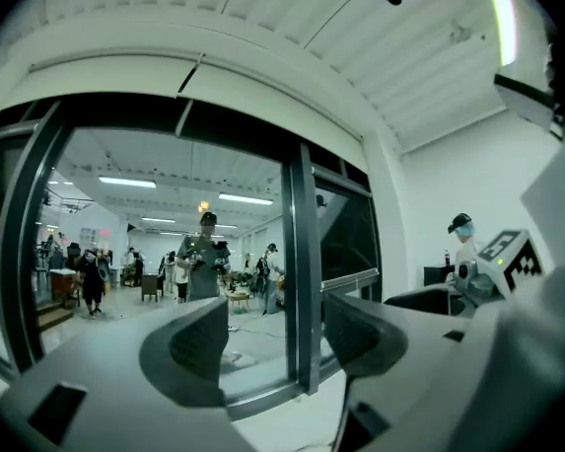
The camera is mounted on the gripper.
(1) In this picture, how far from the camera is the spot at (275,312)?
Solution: Approximately 3242 millimeters
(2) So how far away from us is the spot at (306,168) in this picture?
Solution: Approximately 908 millimeters
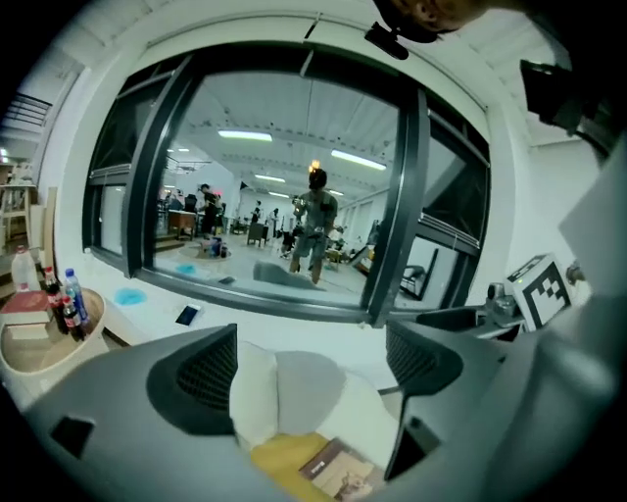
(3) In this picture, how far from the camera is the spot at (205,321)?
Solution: Approximately 562 millimeters
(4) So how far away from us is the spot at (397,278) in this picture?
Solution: Approximately 747 millimeters
